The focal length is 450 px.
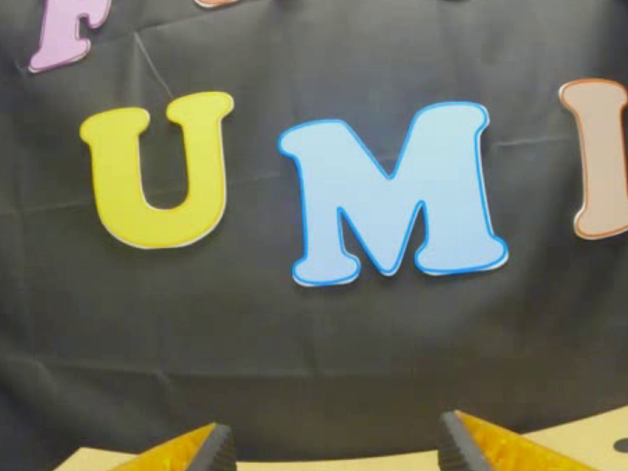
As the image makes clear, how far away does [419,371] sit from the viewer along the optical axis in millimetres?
771

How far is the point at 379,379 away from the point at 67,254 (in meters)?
0.684

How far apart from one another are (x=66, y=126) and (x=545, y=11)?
3.426ft

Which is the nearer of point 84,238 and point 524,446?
point 524,446

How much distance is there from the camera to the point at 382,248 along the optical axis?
0.761m

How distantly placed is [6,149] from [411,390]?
3.434 ft

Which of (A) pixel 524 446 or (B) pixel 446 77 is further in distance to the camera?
(B) pixel 446 77

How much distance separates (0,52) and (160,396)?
1.017 m

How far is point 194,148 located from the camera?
79.2 centimetres

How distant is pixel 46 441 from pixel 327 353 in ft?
2.458

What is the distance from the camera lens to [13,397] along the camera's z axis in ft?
2.699

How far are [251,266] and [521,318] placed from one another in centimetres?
51.4

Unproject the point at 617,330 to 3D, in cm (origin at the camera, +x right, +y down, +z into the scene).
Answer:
(61.1, 22.8, 72.4)

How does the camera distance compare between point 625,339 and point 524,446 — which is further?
point 625,339

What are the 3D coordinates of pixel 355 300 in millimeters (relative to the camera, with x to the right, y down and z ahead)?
(74, 132, 781)

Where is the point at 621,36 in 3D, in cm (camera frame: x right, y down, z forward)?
(64.8, -46.8, 67.3)

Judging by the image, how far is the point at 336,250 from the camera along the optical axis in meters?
0.767

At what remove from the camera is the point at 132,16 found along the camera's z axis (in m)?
0.805

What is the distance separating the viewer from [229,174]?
0.794m

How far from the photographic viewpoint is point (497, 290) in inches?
29.61

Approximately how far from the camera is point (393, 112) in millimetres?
769
